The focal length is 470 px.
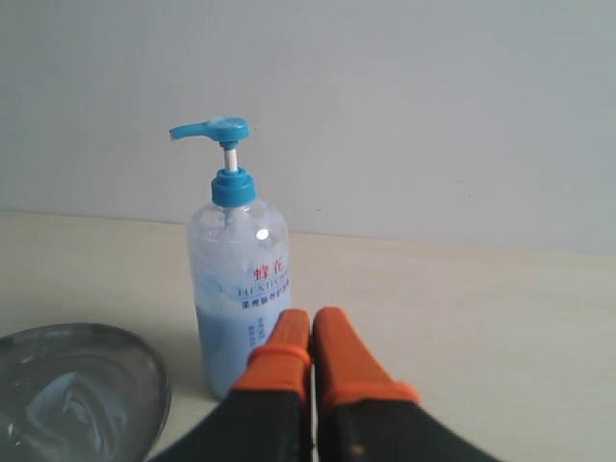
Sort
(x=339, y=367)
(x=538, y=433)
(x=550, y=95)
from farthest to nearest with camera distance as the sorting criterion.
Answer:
(x=550, y=95) → (x=538, y=433) → (x=339, y=367)

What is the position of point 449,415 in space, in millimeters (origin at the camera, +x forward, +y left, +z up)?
(426, -127, -180)

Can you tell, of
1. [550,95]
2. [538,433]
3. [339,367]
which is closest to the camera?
[339,367]

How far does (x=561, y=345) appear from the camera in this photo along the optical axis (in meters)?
0.501

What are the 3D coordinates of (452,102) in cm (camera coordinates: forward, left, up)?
(58.7, -18.0, 13.7)

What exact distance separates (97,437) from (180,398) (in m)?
0.074

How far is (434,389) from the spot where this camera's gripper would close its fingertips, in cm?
37.8

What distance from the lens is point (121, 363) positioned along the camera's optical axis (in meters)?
0.483

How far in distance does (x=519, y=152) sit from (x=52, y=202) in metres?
0.717

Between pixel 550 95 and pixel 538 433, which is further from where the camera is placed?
pixel 550 95

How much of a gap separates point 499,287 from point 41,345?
0.527m

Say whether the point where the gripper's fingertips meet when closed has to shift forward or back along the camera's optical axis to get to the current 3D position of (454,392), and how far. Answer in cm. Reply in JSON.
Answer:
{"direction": "forward", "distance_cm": 32.9}

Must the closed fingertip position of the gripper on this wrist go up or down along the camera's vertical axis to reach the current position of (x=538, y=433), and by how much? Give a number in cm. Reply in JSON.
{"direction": "down", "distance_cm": 15.4}

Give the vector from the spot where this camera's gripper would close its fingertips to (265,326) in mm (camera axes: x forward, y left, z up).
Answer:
(279, 36, -61)

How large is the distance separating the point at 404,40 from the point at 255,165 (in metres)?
0.262

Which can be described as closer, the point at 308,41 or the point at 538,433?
the point at 538,433

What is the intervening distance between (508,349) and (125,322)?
42.1 cm

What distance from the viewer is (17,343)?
19.75 inches

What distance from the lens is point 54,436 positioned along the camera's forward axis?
414 mm

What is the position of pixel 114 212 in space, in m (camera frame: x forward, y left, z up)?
(0.777, 0.314, 0.002)

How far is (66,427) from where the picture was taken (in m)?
0.421

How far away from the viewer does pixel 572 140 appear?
58.2cm

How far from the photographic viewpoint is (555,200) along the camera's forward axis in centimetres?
62.2

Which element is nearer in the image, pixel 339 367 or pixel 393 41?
pixel 339 367

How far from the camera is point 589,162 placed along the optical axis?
0.590 meters

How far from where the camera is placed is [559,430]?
1.343 feet

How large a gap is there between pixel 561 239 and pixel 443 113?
0.241 metres
